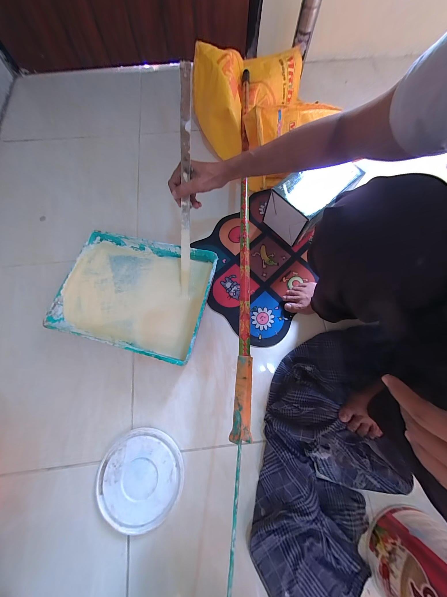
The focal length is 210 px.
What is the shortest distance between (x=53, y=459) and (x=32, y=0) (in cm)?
137.8

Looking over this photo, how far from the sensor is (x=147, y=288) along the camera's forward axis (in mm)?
540

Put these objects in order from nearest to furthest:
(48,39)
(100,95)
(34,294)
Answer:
(34,294) < (48,39) < (100,95)

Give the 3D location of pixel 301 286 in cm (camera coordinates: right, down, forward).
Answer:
(21.2, -3.2, 55.6)

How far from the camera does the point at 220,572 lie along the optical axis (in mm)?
393

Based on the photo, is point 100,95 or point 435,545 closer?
point 435,545

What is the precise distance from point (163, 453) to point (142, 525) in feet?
0.416

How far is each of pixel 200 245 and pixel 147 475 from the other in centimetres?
56.2

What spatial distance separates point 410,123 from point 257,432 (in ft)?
1.813

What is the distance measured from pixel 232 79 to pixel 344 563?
3.768ft

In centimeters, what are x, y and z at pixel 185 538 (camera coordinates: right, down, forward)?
(-7.7, 47.8, 40.9)

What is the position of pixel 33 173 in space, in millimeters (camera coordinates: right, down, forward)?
(-630, -413, 680)

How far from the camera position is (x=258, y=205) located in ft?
2.150

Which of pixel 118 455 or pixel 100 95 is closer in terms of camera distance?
pixel 118 455

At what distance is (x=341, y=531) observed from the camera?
0.390 m

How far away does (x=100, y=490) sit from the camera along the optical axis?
42.6 centimetres

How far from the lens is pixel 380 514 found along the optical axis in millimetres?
426

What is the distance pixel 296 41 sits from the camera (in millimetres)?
741

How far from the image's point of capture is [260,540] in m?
0.396

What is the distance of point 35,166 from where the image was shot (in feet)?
2.274

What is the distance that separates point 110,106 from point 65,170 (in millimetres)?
533

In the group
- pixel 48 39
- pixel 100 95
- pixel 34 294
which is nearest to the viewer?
pixel 34 294

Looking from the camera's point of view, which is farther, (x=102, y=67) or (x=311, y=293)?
(x=102, y=67)
